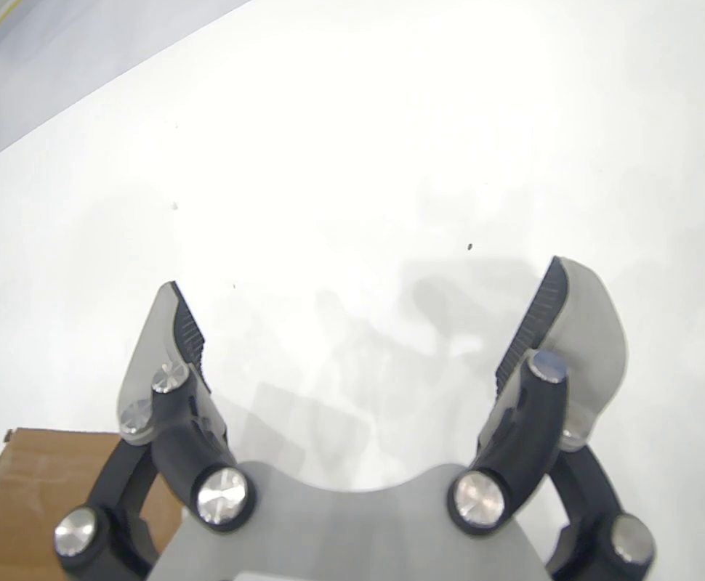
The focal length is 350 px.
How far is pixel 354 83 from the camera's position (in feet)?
0.77

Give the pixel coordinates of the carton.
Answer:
[33,520]

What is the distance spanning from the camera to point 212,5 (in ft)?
4.34

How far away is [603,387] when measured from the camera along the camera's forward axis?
79 mm

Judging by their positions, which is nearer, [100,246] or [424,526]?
[424,526]

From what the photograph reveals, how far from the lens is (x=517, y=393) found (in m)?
0.08

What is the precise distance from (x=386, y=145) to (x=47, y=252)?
1.408 feet

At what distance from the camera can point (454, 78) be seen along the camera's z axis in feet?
0.67

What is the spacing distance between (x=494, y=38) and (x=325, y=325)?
0.20 metres

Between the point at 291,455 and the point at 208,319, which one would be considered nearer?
the point at 291,455

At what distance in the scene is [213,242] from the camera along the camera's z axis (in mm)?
277

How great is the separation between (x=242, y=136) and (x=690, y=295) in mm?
297

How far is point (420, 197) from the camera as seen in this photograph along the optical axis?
0.682ft

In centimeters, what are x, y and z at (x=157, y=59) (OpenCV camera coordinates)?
(-20.5, -24.5, 34.1)

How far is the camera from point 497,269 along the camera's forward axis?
18.7cm

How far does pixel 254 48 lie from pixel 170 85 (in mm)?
108

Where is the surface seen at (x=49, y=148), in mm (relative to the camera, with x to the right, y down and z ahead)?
(-403, -188, 430)

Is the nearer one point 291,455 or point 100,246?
point 291,455
